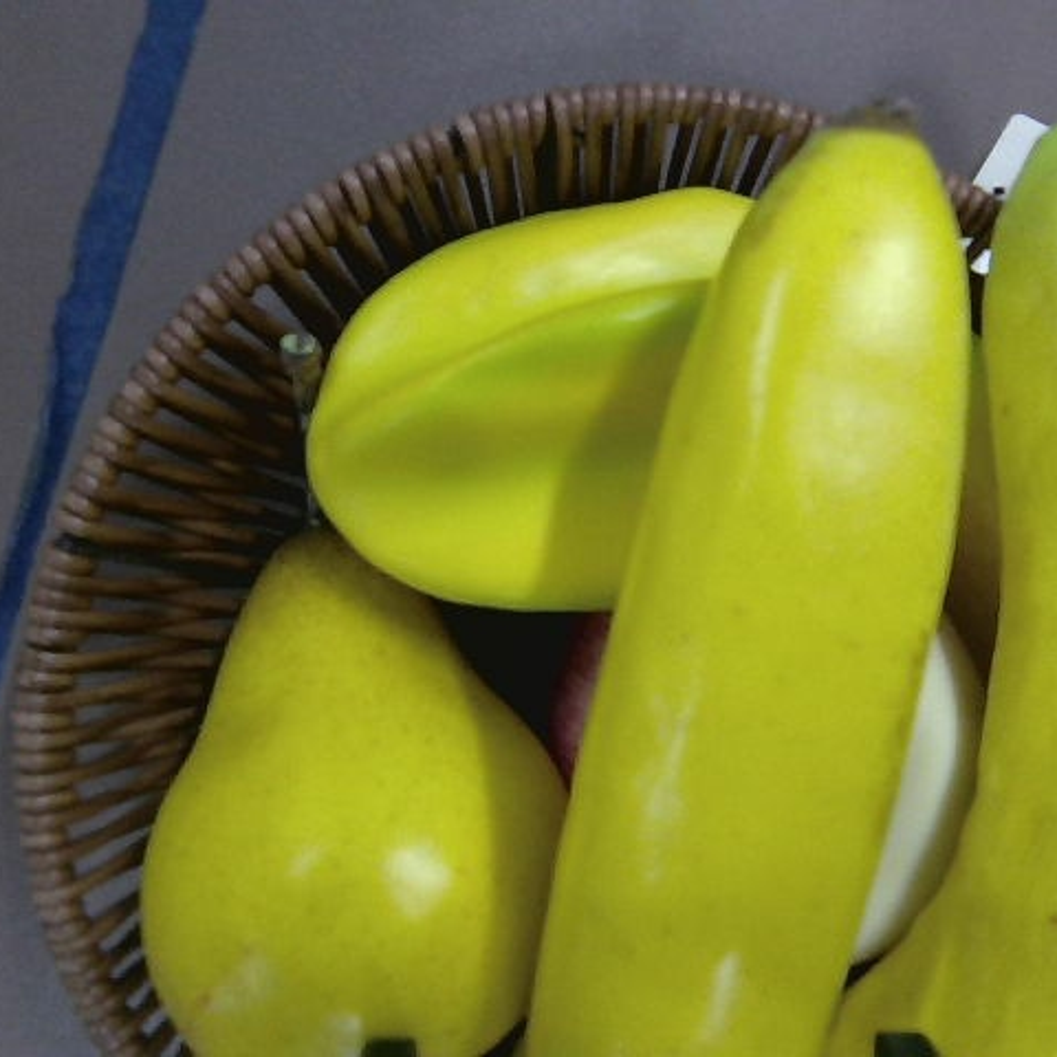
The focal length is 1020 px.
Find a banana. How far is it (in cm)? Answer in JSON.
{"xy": [776, 622], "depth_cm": 12.1}
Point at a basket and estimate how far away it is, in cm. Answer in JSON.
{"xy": [183, 494], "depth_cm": 17.9}
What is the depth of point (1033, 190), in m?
0.167
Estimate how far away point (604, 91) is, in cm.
17.2
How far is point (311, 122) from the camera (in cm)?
20.4
